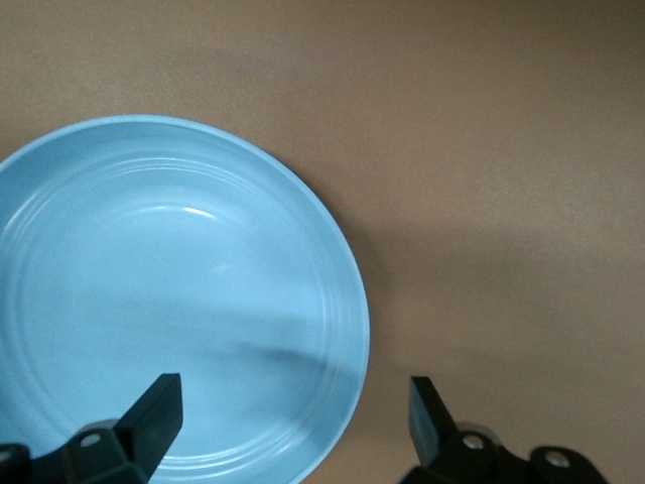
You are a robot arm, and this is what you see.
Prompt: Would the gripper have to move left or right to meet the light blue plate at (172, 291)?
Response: left

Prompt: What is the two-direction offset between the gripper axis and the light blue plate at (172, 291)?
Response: left: 64 millimetres, up: 32 millimetres

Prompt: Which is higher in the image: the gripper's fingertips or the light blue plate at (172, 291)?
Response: the light blue plate at (172, 291)

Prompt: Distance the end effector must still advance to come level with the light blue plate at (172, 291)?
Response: roughly 33 millimetres

